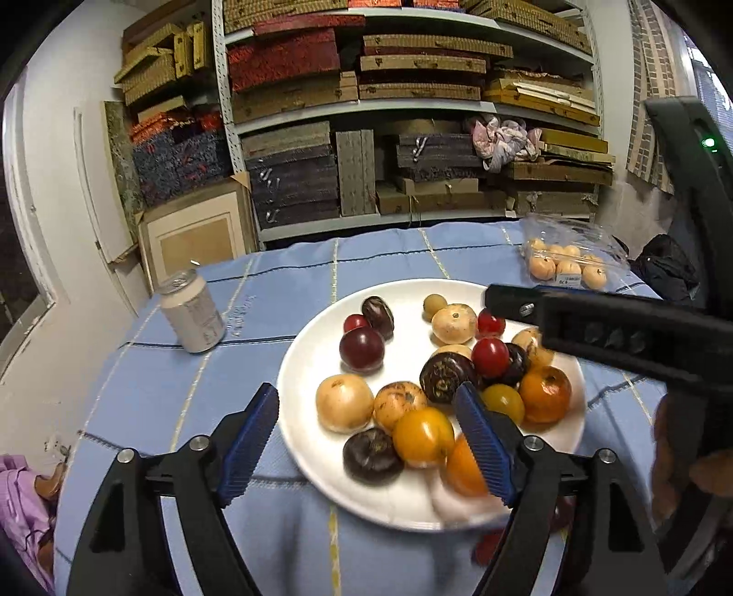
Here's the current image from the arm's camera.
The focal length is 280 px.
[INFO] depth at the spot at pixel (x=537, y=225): 35 cm
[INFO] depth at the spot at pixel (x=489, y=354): 19 cm
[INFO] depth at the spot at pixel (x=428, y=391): 20 cm
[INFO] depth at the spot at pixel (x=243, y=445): 8 cm
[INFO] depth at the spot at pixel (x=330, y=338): 27 cm
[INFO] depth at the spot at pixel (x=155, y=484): 6 cm
